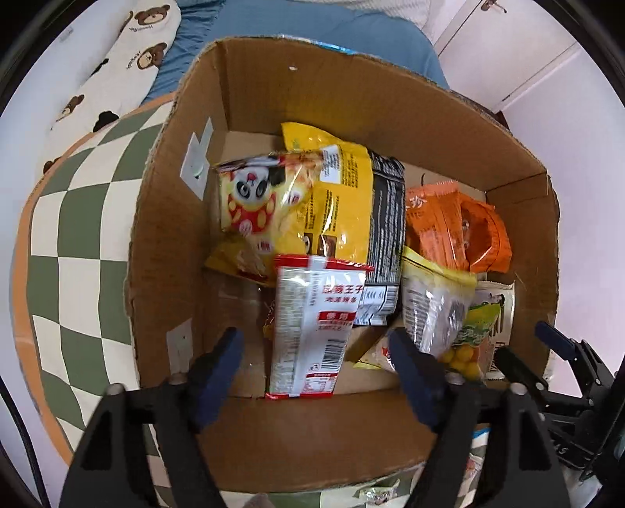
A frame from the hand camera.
Estimate depth: the red-and-white packet seen at (312, 325).
About 157 mm.

Can you tell how far point (236, 278) is from the camera?
Roughly 179 mm from the viewpoint.

Compute the depth of the yellow panda-print bag seen at (253, 203) in camera coordinates.
It's roughly 146 mm from the lens.

